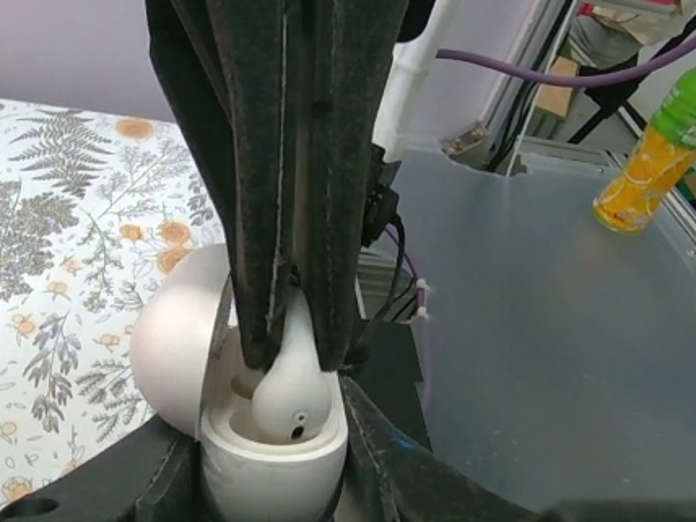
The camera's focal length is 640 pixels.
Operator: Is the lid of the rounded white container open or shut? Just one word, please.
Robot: Open
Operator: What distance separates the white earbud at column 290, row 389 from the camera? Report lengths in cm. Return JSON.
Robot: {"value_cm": 9.8}
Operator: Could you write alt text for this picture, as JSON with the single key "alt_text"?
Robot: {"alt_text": "Dark gripper fingers hold a white earbud at its open charging case, with a floral-patterned surface on the left and a bottle with a green top on a grey surface on the right."}
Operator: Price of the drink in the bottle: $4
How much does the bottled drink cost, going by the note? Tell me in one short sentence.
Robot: The drink costs $4.
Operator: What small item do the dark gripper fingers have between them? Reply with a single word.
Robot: Earbud
